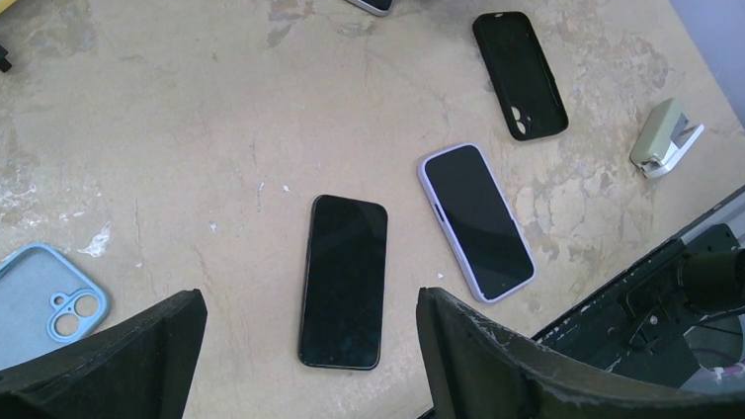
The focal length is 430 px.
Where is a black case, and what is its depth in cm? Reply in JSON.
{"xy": [507, 39], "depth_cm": 48.1}
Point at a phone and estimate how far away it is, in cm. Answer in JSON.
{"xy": [347, 243], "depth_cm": 37.2}
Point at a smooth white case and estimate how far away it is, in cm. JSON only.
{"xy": [422, 172], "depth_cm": 40.8}
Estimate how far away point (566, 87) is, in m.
0.50
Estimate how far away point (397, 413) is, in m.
0.36
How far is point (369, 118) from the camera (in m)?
0.41
